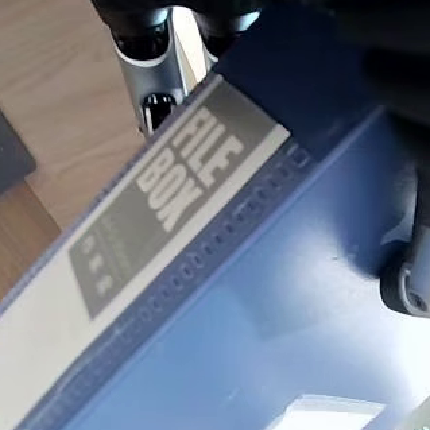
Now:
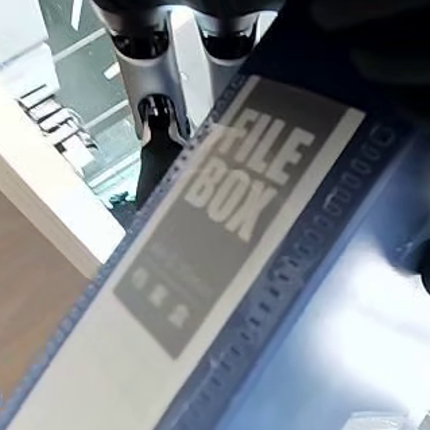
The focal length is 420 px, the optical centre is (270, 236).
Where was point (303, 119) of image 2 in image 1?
moved
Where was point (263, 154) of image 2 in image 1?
moved
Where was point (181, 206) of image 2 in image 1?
moved
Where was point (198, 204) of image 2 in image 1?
moved
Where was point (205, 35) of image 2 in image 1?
on the gripper
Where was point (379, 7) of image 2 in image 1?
on the gripper
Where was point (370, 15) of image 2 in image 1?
on the gripper
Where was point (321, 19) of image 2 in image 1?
on the gripper
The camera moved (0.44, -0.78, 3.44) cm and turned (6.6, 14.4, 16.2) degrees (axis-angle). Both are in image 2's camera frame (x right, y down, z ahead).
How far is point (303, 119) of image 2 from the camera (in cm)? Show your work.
Match in image 1: it moved, so can't triangulate
Estimated depth: about 7.8 cm
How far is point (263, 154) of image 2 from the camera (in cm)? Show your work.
Match in image 1: it moved, so can't triangulate
Estimated depth: about 8.2 cm
